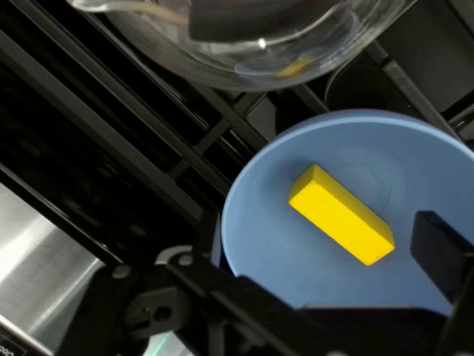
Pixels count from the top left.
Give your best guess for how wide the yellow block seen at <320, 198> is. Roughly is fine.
3 centimeters
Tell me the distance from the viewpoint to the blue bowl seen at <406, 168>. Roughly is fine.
25 centimeters
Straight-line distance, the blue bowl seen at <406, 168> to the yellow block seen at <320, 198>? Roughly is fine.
6 centimeters
